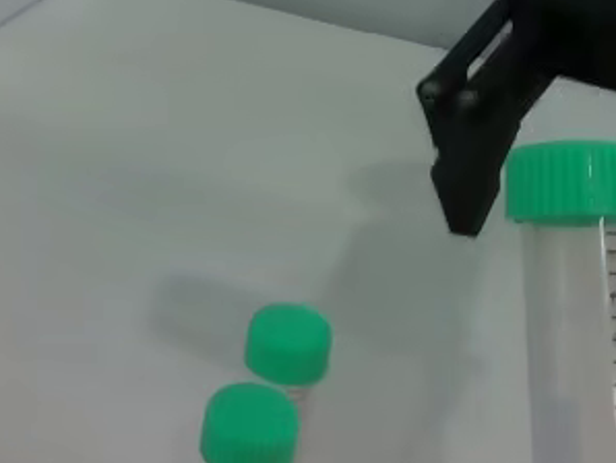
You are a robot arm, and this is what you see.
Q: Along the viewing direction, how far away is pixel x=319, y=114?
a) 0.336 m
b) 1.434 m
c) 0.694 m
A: c
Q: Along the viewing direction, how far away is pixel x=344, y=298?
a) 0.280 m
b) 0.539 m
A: b
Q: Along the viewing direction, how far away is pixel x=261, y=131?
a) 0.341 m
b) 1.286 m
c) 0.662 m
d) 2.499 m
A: c
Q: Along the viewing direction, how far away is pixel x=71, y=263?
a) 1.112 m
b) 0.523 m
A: b
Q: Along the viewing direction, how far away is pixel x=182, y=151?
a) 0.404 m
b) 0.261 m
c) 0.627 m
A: c
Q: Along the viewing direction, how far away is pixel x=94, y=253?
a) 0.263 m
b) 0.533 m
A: b
